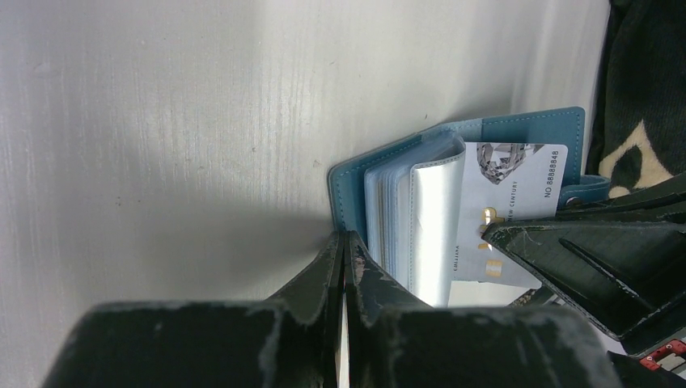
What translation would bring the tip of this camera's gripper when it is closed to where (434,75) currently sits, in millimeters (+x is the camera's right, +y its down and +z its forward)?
(45, -78, 23)

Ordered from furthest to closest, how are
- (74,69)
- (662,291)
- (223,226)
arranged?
(662,291), (223,226), (74,69)

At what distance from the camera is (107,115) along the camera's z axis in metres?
0.09

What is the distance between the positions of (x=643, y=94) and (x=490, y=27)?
239 millimetres

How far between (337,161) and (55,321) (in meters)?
0.10

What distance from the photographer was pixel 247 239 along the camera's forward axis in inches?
4.83

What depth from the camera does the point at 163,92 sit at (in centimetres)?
9.4

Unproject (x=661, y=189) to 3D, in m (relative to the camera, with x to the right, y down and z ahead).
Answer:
(0.157, -0.003, 0.174)

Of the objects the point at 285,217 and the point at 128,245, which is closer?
the point at 128,245

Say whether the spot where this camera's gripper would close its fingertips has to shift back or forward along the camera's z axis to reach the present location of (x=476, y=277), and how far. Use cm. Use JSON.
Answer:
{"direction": "forward", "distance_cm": 5.5}

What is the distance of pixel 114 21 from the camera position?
8.3 cm

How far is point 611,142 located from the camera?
1.205 ft

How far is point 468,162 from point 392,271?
0.07 metres

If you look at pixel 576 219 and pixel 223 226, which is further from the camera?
pixel 576 219

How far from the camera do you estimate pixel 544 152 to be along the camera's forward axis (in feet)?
0.55

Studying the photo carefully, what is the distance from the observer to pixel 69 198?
8.6cm

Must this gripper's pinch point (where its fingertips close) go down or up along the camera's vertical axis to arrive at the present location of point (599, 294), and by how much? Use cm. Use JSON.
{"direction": "down", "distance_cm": 3.3}

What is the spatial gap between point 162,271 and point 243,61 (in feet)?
0.22

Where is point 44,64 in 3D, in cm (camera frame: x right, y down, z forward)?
(-6.7, -2.9, 7.7)

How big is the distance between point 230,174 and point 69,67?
1.88 inches

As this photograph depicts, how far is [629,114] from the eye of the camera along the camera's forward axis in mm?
340

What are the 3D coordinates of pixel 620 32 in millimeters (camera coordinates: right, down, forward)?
(257, -153, 325)

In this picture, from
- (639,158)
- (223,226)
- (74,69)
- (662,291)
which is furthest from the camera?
(639,158)

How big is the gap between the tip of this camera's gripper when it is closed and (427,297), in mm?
59

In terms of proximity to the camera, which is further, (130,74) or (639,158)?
(639,158)

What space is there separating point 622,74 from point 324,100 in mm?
351

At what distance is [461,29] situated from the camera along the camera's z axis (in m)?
0.18
